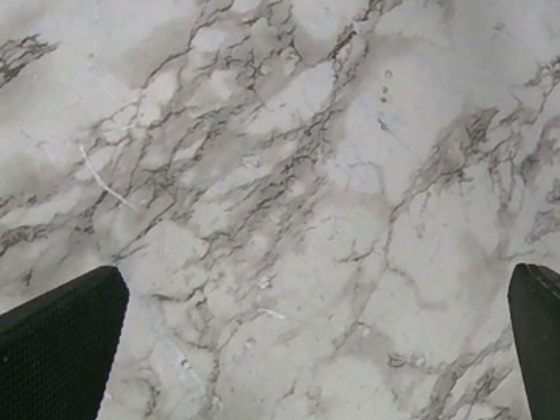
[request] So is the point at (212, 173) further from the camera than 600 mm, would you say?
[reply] nope
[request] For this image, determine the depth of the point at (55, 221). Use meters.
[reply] around 0.33 m
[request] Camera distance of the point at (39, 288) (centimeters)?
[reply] around 32 cm
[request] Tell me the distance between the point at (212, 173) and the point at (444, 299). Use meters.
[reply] around 0.18 m
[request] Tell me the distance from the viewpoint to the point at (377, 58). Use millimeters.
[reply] around 438 mm
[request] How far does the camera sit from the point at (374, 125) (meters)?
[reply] around 0.43 m
